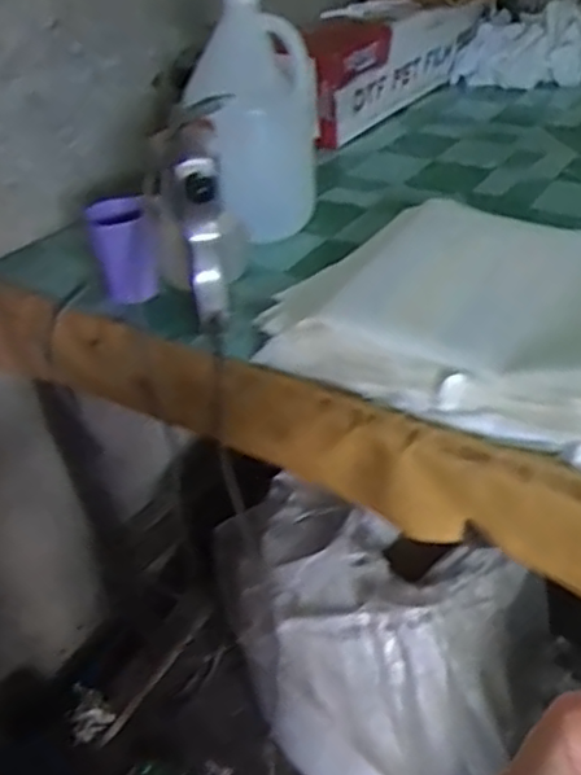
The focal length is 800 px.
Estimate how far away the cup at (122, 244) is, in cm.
89.7
